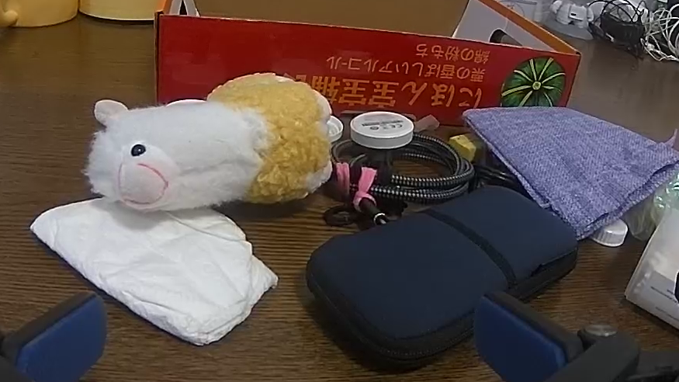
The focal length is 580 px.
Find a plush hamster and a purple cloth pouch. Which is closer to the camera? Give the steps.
Plush hamster: pixel (210, 151), depth ≈ 25.8 cm
Purple cloth pouch: pixel (574, 159), depth ≈ 33.3 cm
Compare the depths: 25.8 < 33.3
Closer to the camera: plush hamster
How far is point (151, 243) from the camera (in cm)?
25.4
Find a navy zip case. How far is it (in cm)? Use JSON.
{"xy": [439, 271], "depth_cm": 23.1}
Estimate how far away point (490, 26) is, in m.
0.573
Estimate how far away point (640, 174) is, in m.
0.294
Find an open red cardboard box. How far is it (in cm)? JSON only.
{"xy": [358, 69], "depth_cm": 40.5}
